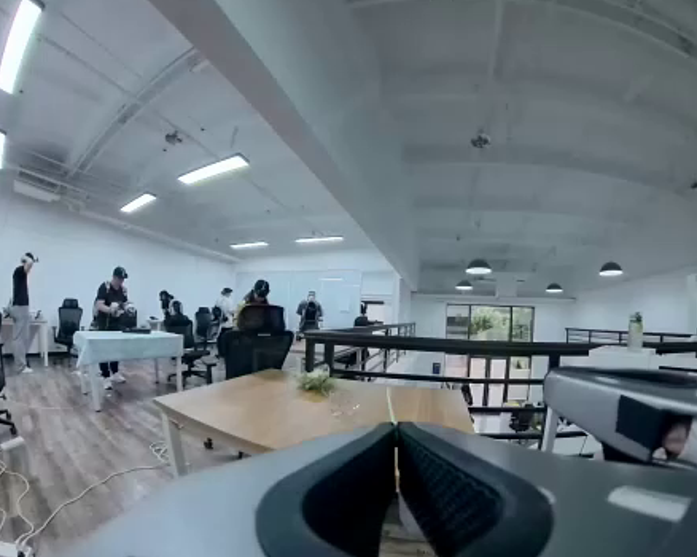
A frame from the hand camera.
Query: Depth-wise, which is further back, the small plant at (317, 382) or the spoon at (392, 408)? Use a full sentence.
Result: When the small plant at (317, 382) and the spoon at (392, 408) are compared by camera distance, the farther is the small plant.
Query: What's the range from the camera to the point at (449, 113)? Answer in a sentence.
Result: The camera's distance to the point at (449, 113) comes out to 2.73 metres.
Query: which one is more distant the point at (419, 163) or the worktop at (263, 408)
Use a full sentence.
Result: Between the point at (419, 163) and the worktop at (263, 408), the one lying at greater depth is the point at (419, 163).
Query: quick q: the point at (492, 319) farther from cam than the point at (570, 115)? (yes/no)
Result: yes
